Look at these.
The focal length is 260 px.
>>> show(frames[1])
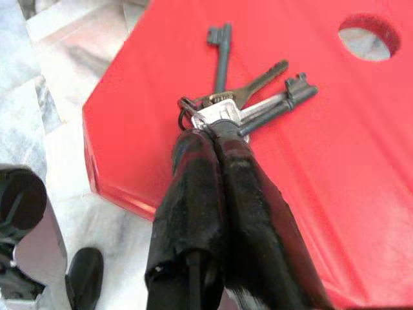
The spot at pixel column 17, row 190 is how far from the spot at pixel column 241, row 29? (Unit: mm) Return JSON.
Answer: {"answer_mm": 314}
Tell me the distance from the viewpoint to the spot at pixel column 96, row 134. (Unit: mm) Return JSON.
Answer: {"answer_mm": 148}
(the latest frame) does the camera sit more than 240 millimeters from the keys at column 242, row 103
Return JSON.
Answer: {"answer": false}
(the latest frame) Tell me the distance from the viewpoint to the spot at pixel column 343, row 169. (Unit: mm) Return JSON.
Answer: {"answer_mm": 124}
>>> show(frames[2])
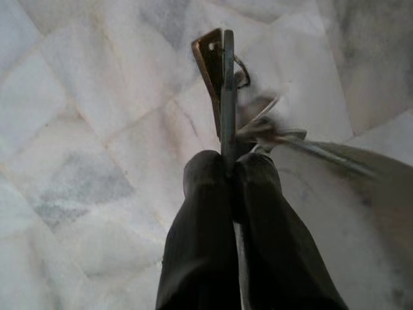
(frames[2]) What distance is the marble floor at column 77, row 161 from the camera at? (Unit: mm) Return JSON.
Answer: {"answer_mm": 642}
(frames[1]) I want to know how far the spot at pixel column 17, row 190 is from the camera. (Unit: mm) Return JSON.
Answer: {"answer_mm": 310}
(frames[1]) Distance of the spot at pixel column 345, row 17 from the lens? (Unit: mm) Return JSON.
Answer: {"answer_mm": 149}
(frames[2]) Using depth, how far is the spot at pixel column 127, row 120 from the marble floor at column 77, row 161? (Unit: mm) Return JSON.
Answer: {"answer_mm": 164}
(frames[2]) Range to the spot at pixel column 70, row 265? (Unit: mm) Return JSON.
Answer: {"answer_mm": 676}
